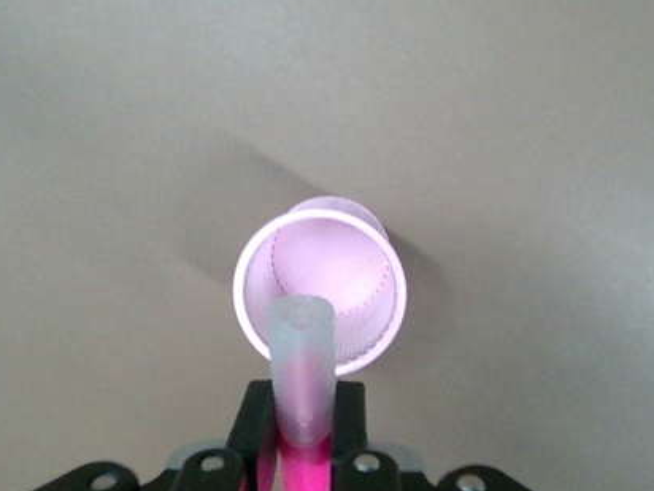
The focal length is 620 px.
[INFO] the pink cup at pixel (318, 283) z distance from camera (cm): 39.4
[INFO] distance between the pink cup at pixel (318, 283) and pixel (264, 89) (cm): 12.7
[INFO] pixel (334, 232) depth from viewpoint (cm): 38.3
[INFO] pixel (430, 266) → pixel (451, 345) length (cm): 5.5
